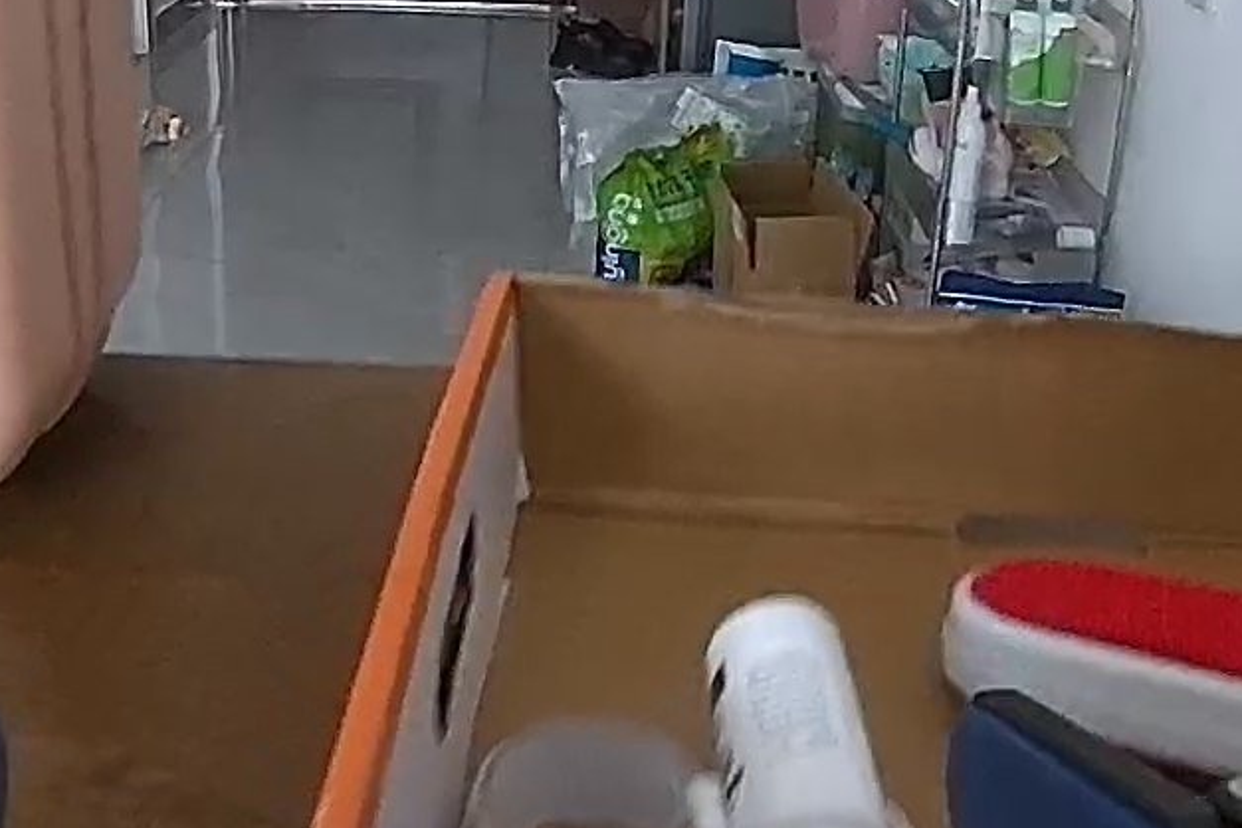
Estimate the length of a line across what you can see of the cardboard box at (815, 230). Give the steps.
Actual span: about 22.6 cm
Edges: (718, 225), (870, 234)
Apparent span = sqrt((870 - 718)^2 + (234 - 225)^2) = 152 px
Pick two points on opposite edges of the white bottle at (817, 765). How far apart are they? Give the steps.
Actual span: about 2.8 cm
Edges: (723, 783), (873, 755)
Apparent span = sqrt((873 - 723)^2 + (783 - 755)^2) = 153 px
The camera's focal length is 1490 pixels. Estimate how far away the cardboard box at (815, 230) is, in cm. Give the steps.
Depth = focal length * actual span / apparent span = 1490 * 22.6 / 152 = 221.5 cm
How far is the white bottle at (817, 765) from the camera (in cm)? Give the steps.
Depth = focal length * actual span / apparent span = 1490 * 2.8 / 153 = 27.3 cm
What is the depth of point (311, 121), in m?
3.532
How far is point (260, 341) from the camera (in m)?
2.395
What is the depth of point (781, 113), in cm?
256.0
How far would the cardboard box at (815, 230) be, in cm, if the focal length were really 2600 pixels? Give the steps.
Depth = focal length * actual span / apparent span = 2600 * 22.6 / 152 = 386.6 cm
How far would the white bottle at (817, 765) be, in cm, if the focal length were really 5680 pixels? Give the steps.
Depth = focal length * actual span / apparent span = 5680 * 2.8 / 153 = 103.9 cm
